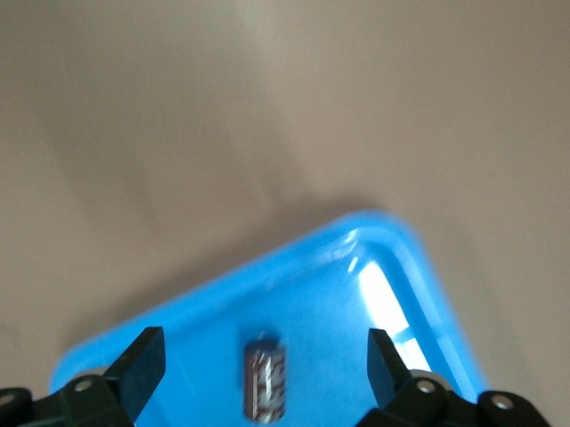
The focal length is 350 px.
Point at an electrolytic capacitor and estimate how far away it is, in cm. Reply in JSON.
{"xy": [264, 385], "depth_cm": 22.8}
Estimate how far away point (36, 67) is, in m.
0.236
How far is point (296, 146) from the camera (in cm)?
23.7
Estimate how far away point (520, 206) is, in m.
0.236
